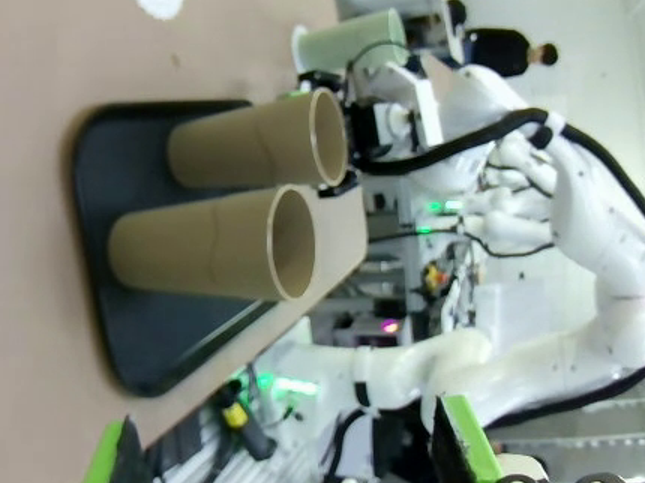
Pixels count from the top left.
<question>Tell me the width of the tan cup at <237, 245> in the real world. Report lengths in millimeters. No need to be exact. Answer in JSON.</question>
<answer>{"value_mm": 70}</answer>
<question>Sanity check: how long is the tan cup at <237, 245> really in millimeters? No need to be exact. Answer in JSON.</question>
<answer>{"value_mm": 169}</answer>
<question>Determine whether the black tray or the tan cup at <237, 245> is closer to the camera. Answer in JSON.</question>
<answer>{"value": "tan cup"}</answer>
